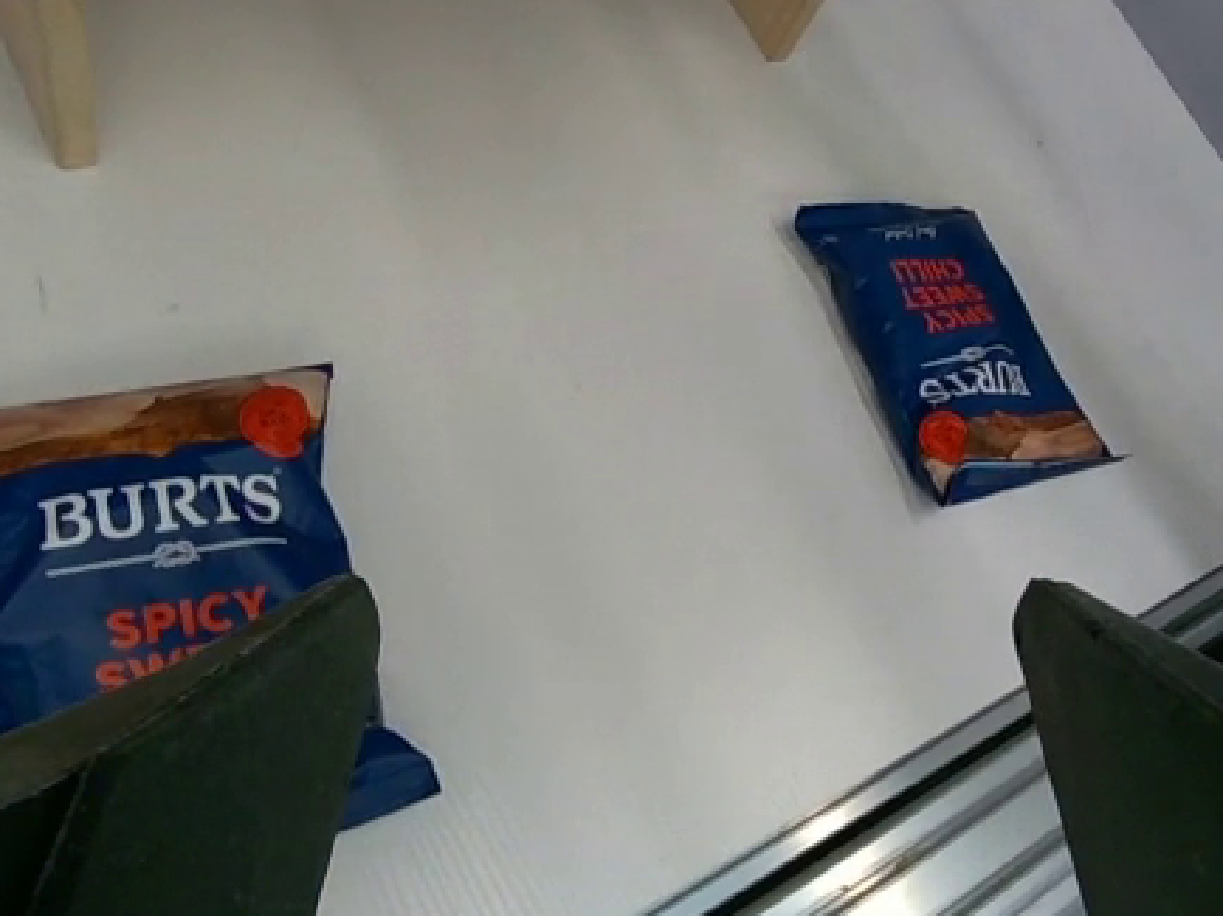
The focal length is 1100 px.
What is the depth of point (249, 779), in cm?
10.7
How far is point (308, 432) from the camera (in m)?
0.417
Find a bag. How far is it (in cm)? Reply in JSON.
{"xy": [982, 412], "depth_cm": 56.8}
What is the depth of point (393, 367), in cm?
47.5
